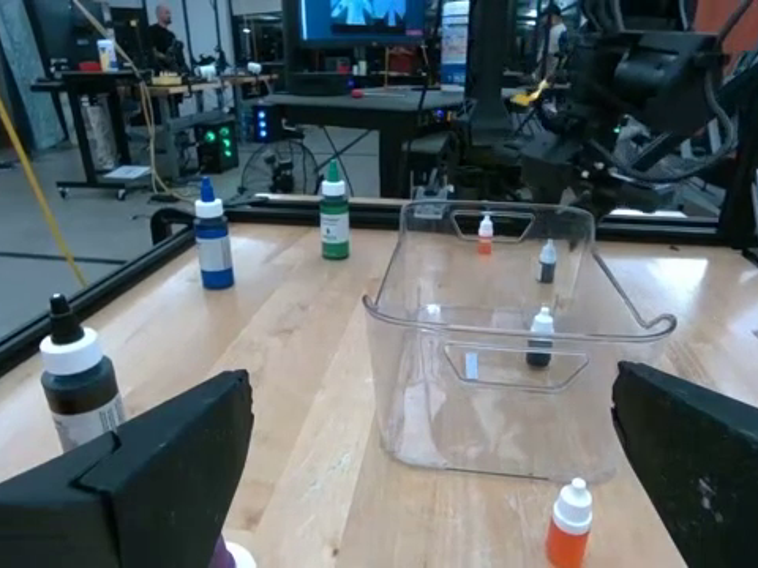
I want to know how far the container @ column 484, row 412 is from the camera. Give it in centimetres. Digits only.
28

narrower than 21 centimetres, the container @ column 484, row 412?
Yes.

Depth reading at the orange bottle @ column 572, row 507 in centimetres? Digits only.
23

